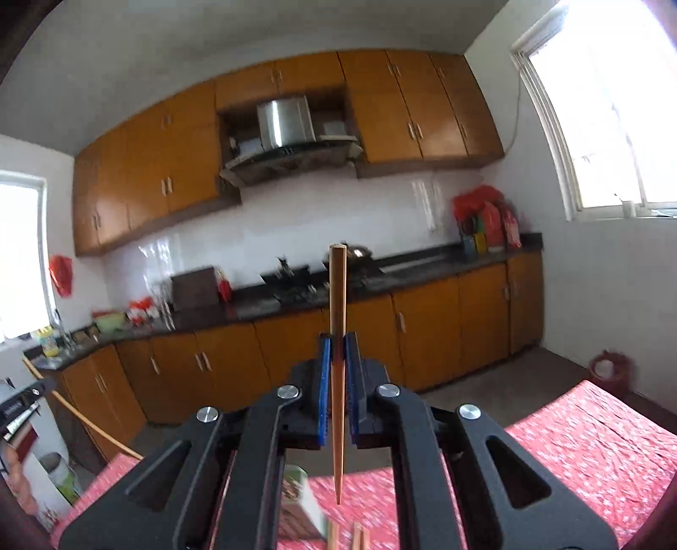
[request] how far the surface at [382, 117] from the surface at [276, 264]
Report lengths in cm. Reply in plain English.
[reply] Estimated: 130 cm.
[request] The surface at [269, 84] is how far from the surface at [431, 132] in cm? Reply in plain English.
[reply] My estimate is 118 cm.
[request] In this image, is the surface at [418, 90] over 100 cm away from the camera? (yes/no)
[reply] yes
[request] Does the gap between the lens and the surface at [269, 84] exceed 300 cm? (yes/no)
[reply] no
